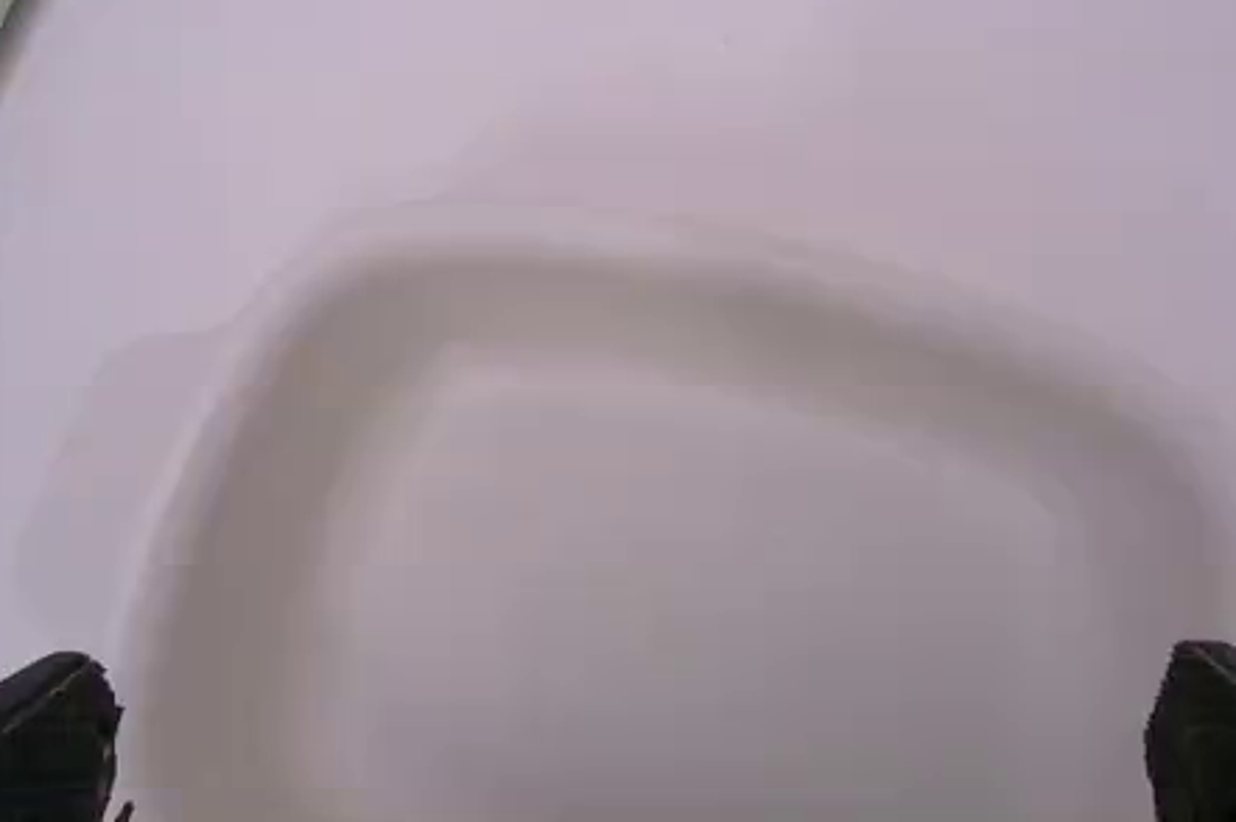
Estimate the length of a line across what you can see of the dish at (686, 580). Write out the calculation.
True span ≈ 18.6 cm
Opposite edges: (144, 602), (1220, 602)
Span in the image = 1220 - 144 = 1076 px
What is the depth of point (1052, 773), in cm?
20.0
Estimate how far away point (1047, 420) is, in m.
0.206
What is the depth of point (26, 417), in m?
0.250
